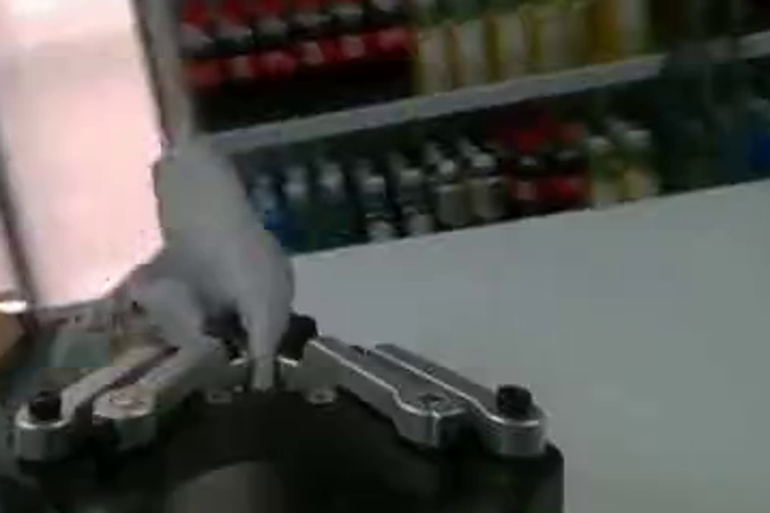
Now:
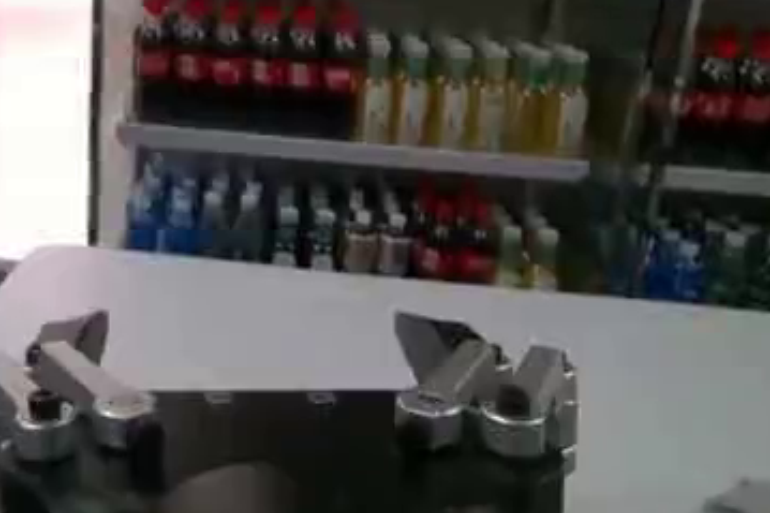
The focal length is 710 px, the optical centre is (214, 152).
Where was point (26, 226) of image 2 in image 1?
[108, 266]
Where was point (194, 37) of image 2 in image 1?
[239, 38]
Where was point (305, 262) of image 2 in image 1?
[403, 228]
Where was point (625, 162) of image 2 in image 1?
[700, 44]
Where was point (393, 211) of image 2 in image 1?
[475, 153]
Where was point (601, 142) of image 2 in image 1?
[672, 31]
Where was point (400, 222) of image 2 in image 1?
[486, 162]
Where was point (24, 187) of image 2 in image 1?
[98, 225]
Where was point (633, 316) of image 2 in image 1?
out of view
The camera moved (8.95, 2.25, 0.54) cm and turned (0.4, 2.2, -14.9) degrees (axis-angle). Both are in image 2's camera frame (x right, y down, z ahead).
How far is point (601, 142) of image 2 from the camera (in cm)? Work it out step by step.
Match in image 1: (672, 31)
Lens distortion: small
Corrected for the turn = (672, 31) rotated by (-0.4, -2.2, 14.9) degrees = (649, 154)
Parallax in x = 649 − 601 = 48 px
Pixels from centre = 649 − 214 = 435 px
Depth = (focal length × move right − pixels from centre × move ahead) / parallax = (710 × 8.95 − 435 × 0.54) / 48 = (6354.5 − 234.9) / 48 = 6119.6 / 48 = 127.5 cm
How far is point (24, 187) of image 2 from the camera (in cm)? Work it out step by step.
Match in image 1: (98, 225)
Lens distortion: small
Corrected for the turn = (98, 225) rotated by (-0.4, -2.2, 14.9) degrees = (54, 194)
Parallax in x = 54 − 24 = 30 px
Pixels from centre = 54 − 214 = -160 px
Depth = (focal length × move right − pixels from centre × move ahead) / parallax = (710 × 8.95 − (-160) × 0.54) / 30 = (6354.5 − (-86.4)) / 30 = 6440.9 / 30 = 214.7 cm
